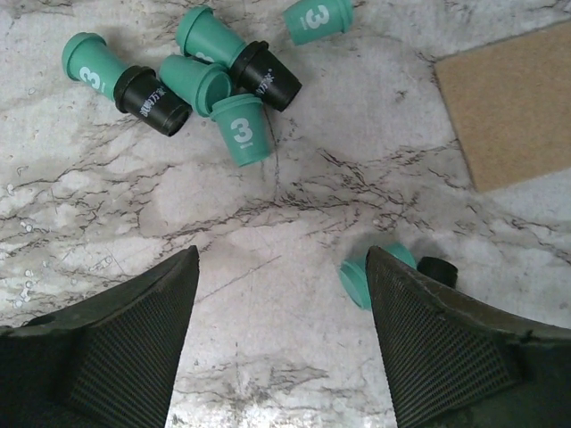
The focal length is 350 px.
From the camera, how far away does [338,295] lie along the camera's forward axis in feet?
0.799

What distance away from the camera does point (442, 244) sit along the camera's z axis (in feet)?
0.803

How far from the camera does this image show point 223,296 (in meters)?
0.245

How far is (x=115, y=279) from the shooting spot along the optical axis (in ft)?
0.813

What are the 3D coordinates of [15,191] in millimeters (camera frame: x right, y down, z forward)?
(-200, -18, 255)

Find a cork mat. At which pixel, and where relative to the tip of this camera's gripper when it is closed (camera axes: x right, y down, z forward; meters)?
[512,102], offset (0.166, -0.098, 0.097)

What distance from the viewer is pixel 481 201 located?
0.809ft

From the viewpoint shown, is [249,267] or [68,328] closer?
[68,328]

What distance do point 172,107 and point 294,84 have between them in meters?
0.083

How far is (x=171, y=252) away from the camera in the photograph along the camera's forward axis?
248 millimetres

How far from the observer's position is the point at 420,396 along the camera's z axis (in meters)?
0.091

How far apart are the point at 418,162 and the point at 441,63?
0.243 ft

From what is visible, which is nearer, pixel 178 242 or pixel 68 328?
pixel 68 328

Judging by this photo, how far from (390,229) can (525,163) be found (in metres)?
0.104

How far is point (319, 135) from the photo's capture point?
0.253 meters

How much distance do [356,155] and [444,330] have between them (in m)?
0.188

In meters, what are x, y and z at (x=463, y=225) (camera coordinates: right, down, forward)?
(0.124, 0.006, 0.245)
